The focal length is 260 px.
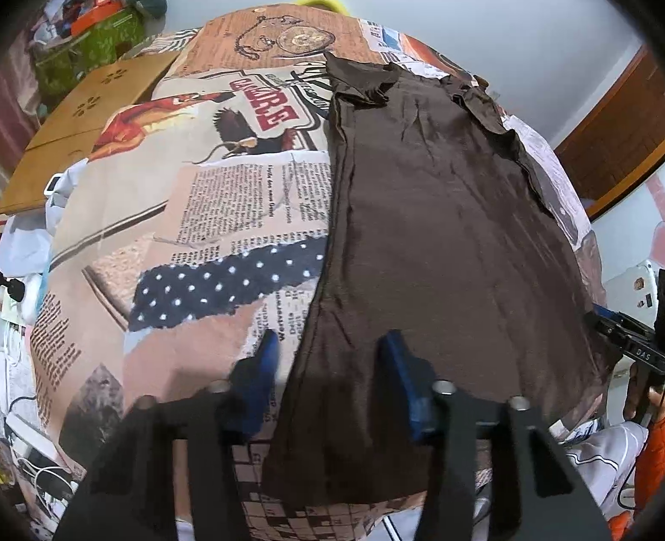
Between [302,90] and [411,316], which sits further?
[302,90]

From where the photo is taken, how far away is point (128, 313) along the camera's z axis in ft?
0.419

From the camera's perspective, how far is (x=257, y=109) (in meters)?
0.236

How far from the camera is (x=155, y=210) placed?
173 millimetres

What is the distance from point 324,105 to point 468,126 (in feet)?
0.633

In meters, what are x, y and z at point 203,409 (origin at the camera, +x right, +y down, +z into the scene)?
(-0.038, 0.040, 0.062)

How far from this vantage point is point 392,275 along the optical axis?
0.147 m

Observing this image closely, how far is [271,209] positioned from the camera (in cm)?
17.6

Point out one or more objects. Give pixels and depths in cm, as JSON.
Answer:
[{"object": "printed newspaper-collage cloth", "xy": [212, 218], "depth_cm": 17.3}, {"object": "brown garment", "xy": [438, 235], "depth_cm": 16.8}]

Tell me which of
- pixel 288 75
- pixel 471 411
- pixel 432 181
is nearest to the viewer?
pixel 471 411

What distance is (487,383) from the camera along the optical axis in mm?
120

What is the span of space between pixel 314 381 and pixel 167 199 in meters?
0.181

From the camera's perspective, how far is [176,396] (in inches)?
4.28

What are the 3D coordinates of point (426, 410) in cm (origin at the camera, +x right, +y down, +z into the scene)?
(2.8, 4.2, 6.8)

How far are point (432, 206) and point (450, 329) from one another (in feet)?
0.309

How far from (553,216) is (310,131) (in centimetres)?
30.3

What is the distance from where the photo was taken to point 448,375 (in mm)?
120

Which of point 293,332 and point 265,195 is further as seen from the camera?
point 265,195
